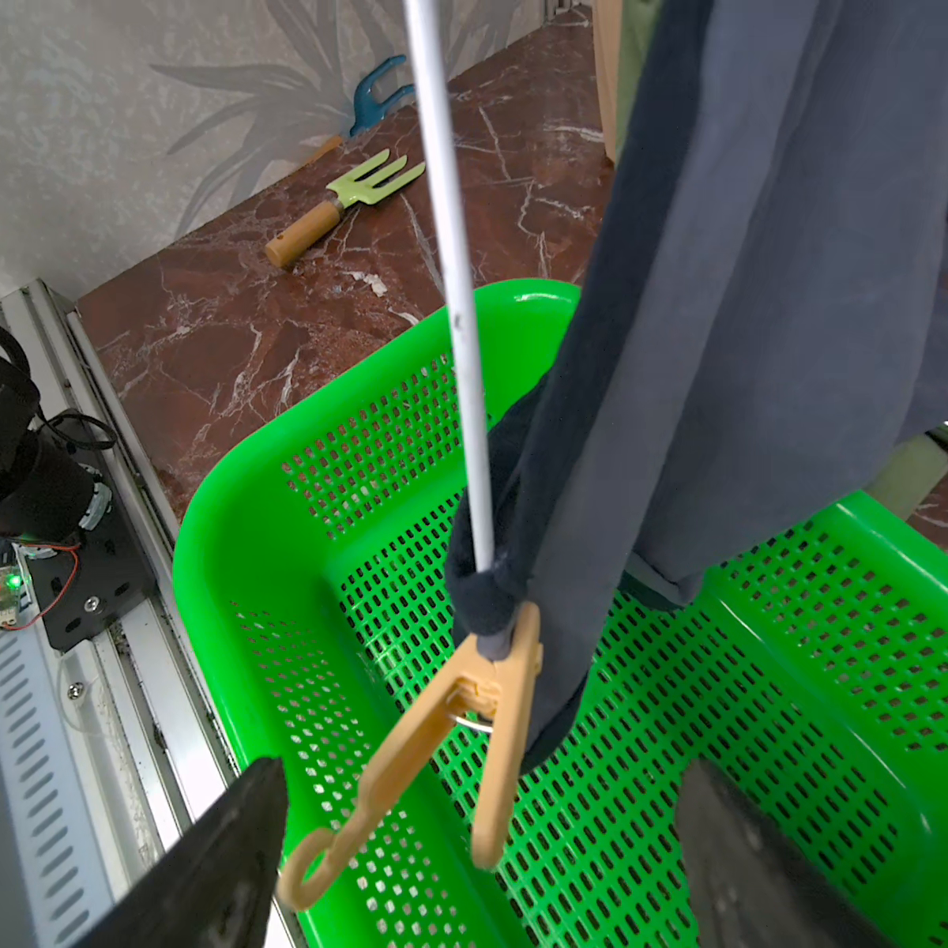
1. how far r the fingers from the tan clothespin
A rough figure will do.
3 centimetres
